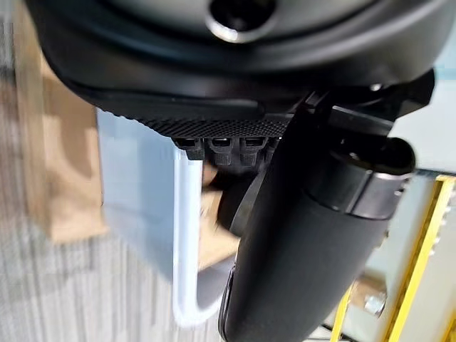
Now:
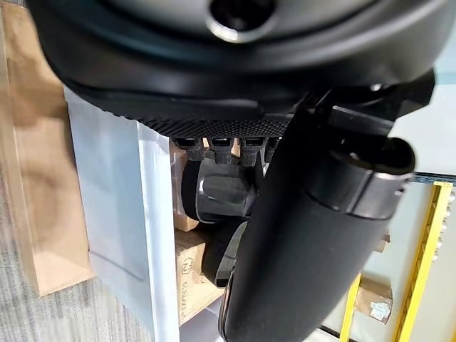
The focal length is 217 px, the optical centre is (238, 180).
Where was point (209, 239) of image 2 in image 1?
[225, 190]
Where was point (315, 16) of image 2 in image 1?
on the gripper
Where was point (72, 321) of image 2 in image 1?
[76, 284]
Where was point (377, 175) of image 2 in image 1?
on the gripper
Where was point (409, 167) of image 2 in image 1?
on the gripper
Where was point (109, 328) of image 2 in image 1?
[112, 295]
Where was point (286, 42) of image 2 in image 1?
on the gripper
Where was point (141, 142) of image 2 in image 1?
hidden
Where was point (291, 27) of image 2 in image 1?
on the gripper
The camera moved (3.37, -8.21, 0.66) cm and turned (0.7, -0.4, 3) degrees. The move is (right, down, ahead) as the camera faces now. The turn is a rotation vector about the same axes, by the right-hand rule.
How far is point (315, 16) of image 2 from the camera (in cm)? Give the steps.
Match in image 1: it moves with the camera, so can't triangulate
Depth ≈ 4.3 cm
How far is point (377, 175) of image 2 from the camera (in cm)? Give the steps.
Match in image 1: it moves with the camera, so can't triangulate
Depth ≈ 5.3 cm
